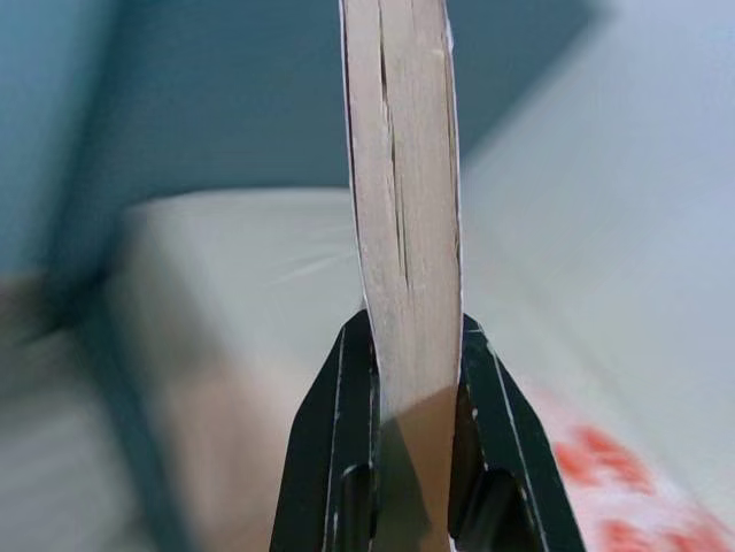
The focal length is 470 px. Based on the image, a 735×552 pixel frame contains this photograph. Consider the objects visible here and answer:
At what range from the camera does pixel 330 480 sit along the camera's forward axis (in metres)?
0.06

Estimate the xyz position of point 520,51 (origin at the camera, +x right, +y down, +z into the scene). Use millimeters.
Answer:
(312, -461, 965)

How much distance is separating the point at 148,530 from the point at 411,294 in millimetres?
878

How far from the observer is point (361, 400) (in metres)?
0.07

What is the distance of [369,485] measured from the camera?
6.6 cm

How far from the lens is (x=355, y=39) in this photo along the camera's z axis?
79 mm

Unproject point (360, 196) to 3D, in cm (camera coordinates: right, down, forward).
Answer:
(-0.2, -1.3, 7.8)

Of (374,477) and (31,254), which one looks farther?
(31,254)

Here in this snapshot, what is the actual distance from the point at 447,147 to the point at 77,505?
1000 mm

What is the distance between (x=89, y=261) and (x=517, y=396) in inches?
35.27

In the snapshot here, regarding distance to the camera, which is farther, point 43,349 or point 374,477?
point 43,349

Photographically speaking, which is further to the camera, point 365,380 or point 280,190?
point 280,190

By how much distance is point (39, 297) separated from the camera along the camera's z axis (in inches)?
33.85

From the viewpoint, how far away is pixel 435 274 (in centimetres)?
7.7

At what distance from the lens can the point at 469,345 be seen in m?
0.08

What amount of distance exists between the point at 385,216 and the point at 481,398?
0.108ft

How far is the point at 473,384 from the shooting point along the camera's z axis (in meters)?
0.07

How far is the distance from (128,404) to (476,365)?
0.84m

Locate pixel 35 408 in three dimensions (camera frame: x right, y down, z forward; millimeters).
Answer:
(-614, 248, 848)

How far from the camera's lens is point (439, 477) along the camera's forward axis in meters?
0.08
